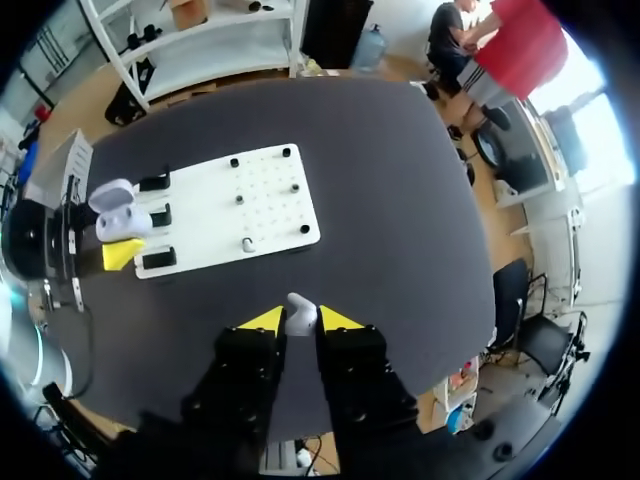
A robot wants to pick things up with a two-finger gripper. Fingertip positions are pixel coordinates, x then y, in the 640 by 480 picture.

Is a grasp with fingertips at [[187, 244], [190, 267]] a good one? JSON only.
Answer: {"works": false, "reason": "slips"}

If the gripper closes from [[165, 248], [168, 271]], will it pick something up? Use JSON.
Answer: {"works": true}

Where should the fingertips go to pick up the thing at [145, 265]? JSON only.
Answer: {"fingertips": [[163, 245], [167, 274]]}

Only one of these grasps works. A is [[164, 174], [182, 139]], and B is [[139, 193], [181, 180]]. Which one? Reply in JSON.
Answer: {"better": "B", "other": "misses"}

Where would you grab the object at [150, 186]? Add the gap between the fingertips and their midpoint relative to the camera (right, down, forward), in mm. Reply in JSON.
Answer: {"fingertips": [[159, 173], [159, 197]], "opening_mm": 42, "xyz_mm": [-236, -76, 270]}

